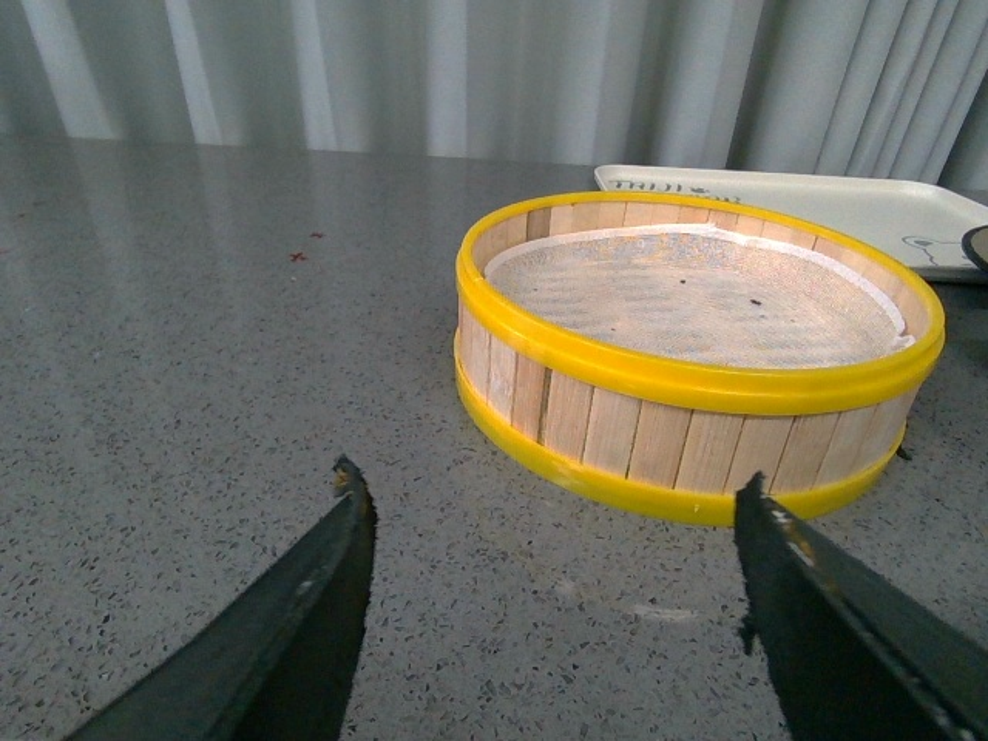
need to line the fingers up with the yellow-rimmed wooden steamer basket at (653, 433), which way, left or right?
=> right
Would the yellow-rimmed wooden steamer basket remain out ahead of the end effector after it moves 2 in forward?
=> yep
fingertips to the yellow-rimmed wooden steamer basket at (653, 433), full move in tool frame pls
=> right by 1.9 in, down by 2.2 in, forward by 4.0 in
